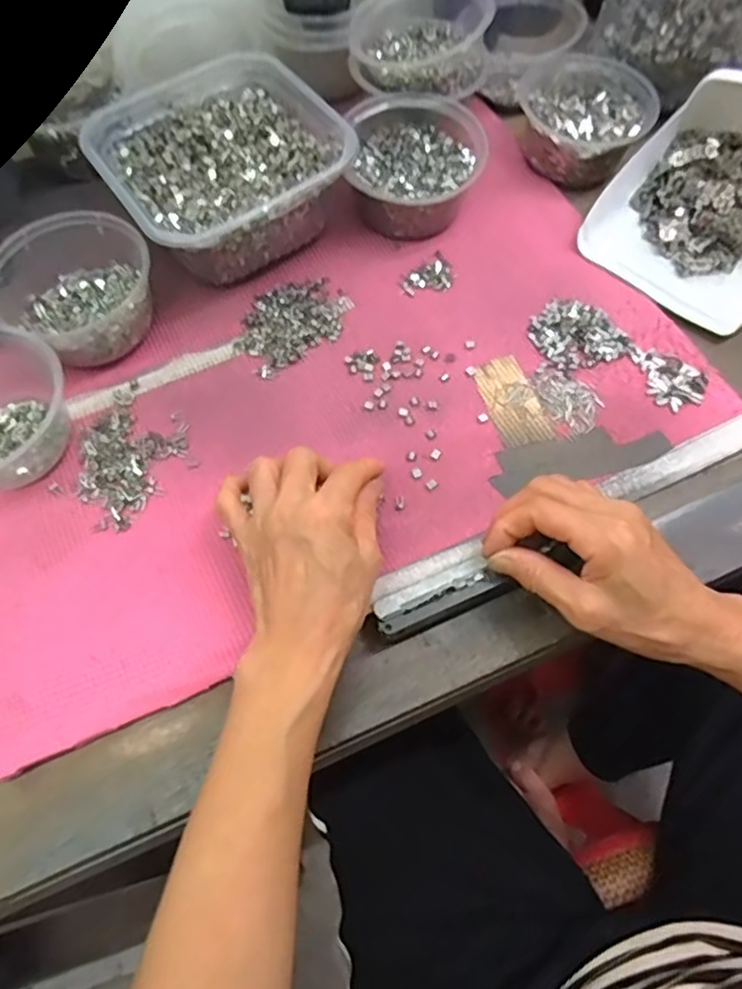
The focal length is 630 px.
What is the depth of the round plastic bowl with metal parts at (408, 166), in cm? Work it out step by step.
Opposite edges: (416, 93), (416, 240)
Actual span ≈ 11.9 cm
Span in the image = 240 − 93 = 147 px
Depth = focal length × actual span / span in the image = 630 × 11.9 / 147 = 51.0 cm
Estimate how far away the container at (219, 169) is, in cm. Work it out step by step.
Opposite edges: (163, 81), (294, 253)
Actual span ≈ 17.3 cm
Span in the image = √((294 − 163)² + (253 − 81)²) = 216 px
Depth = focal length × actual span / span in the image = 630 × 17.3 / 216 = 50.5 cm
